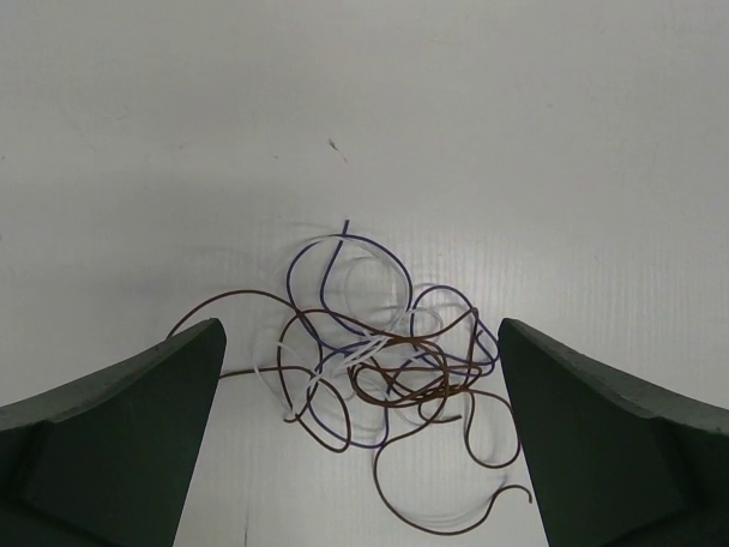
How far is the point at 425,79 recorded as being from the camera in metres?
0.273

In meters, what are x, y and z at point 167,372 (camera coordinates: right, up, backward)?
(-0.046, -0.023, -0.106)

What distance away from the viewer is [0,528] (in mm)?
61

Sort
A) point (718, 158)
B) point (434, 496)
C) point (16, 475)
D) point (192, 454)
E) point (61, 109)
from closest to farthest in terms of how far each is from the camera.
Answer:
point (16, 475), point (192, 454), point (61, 109), point (434, 496), point (718, 158)

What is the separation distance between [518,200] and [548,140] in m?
0.042

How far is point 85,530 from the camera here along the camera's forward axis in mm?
76

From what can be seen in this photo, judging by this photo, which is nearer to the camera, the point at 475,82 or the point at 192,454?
the point at 192,454

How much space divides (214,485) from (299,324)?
0.103 metres

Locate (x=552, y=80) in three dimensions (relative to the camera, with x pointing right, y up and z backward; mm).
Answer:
(113, 117, -284)

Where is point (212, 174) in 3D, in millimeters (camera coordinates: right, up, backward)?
(-86, 55, -257)

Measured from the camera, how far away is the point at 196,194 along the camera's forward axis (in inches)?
10.09

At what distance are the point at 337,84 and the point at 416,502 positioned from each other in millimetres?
250

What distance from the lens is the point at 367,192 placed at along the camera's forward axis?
27.0cm

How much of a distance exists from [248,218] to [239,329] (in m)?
0.062

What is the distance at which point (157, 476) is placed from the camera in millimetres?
101

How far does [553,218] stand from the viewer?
0.286 metres

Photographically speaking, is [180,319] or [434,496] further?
[434,496]

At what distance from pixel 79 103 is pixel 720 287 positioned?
15.83 inches

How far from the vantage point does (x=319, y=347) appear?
0.267 m

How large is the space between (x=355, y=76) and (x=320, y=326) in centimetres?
14.5

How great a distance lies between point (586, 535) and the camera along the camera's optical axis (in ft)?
0.297

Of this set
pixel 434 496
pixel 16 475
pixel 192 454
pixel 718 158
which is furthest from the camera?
pixel 718 158

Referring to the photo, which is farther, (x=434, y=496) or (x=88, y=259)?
(x=434, y=496)
